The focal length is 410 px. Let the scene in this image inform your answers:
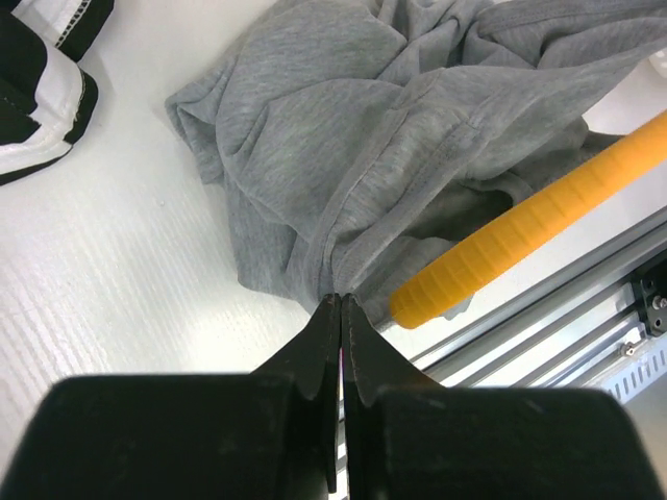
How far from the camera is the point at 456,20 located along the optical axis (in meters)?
0.25

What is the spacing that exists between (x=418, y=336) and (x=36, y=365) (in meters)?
0.24

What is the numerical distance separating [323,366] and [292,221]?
0.12m

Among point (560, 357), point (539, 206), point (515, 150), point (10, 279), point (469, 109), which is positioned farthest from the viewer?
point (560, 357)

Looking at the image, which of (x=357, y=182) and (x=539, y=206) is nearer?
(x=539, y=206)

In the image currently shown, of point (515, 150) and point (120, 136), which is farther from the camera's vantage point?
point (120, 136)

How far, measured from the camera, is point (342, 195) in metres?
0.16

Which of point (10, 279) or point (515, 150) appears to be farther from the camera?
point (10, 279)

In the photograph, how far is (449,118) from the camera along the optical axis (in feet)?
0.52

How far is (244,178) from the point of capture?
0.19 metres

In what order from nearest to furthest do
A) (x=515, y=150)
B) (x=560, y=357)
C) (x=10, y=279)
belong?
(x=515, y=150) → (x=10, y=279) → (x=560, y=357)

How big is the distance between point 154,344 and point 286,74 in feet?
0.55

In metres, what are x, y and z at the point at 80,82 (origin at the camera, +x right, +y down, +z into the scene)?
(-0.122, -0.079, 0.190)

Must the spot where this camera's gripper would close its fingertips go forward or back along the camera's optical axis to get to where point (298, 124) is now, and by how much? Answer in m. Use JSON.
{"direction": "forward", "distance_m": 0.039}

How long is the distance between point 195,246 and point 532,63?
0.22m

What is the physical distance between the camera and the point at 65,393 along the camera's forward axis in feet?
0.11

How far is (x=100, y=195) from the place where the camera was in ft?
0.71

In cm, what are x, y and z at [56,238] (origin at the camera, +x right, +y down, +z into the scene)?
(-14.9, -0.7, 21.2)

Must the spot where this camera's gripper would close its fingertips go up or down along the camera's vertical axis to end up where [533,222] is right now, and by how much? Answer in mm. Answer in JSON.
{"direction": "up", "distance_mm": 27}

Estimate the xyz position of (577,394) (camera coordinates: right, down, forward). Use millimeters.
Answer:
(20, 12, 33)

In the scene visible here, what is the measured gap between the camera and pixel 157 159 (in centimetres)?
22.5

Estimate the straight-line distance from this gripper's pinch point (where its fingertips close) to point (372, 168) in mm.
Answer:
54

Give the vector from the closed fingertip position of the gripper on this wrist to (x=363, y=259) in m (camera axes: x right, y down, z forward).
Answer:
(0.008, -0.016, 0.002)

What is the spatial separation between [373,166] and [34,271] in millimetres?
185

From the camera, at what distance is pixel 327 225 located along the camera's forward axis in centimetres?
16.3

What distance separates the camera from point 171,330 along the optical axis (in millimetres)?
238

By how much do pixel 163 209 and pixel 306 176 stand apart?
0.308 feet
